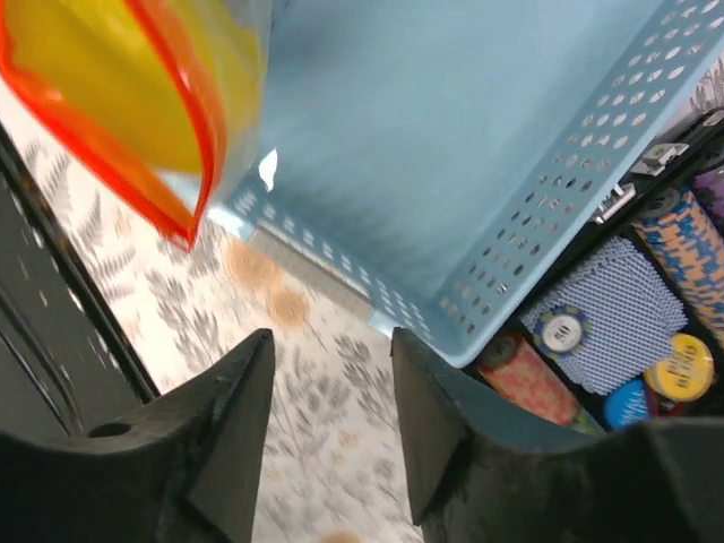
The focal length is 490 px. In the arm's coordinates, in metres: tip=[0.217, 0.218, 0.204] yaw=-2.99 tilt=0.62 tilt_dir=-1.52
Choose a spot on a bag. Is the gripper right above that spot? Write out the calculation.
Bag: at (135, 74)
Going straight down, the gripper lands at: (315, 235)
Gap right in the image ≈ -0.046 m
Gap up in the image ≈ 0.073 m
Image right, in the arm's axes = (cos(yaw), sin(yaw)) = (cos(-2.99), sin(-2.99)) = (-0.989, -0.151)
Image up, in the arm's axes = (-sin(yaw), cos(yaw)) = (0.151, -0.989)
Move = gap right × image right + gap up × image up = -0.046 × (-0.989, -0.151) + 0.073 × (0.151, -0.989) = (0.057, -0.065) m
New position = tip + move = (0.217, 0.218) + (0.057, -0.065) = (0.274, 0.153) m
Distance to move = √(0.057² + (-0.065)²) = 0.086 m
Lined up (within 0.02 m)? 0.086 ≥ 0.02, so no
